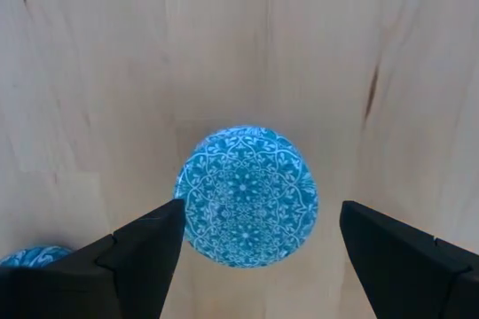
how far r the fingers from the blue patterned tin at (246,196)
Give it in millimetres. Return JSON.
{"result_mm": 9}
